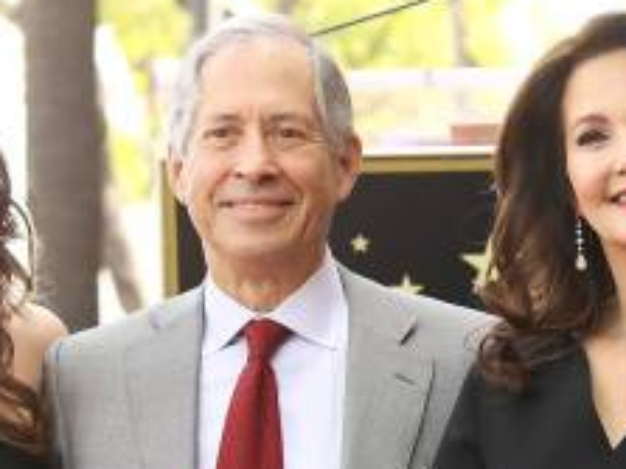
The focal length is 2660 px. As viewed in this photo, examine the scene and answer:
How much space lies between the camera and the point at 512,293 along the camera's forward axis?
4802 mm

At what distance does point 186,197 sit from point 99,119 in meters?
4.73

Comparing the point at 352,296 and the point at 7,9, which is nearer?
the point at 352,296

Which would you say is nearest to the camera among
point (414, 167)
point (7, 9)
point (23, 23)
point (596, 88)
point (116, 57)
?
point (596, 88)

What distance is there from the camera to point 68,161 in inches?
375

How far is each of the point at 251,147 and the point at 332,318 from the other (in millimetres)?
377

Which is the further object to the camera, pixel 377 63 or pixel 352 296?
pixel 377 63

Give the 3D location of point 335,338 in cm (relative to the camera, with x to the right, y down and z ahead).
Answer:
(4, 20, 507)

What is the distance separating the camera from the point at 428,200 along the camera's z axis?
6.56 meters

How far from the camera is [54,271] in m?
9.40

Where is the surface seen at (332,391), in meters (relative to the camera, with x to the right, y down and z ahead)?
(0.04, 0.30, 5.02)

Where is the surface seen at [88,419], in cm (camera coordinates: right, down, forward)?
(-43, 35, 508)

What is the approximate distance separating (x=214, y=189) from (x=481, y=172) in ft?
5.47

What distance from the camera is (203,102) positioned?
5.08m

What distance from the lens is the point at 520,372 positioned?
4.67 metres

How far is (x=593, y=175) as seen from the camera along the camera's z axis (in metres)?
4.59

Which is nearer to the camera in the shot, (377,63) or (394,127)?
(394,127)

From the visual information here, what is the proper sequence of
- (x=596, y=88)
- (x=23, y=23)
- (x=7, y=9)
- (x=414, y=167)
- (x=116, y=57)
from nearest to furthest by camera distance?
(x=596, y=88), (x=414, y=167), (x=23, y=23), (x=7, y=9), (x=116, y=57)

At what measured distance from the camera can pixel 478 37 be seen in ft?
87.0

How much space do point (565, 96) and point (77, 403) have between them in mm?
1137

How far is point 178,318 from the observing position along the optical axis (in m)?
5.16

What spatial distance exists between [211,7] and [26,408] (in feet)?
35.4

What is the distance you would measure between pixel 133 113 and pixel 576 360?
18.8 meters
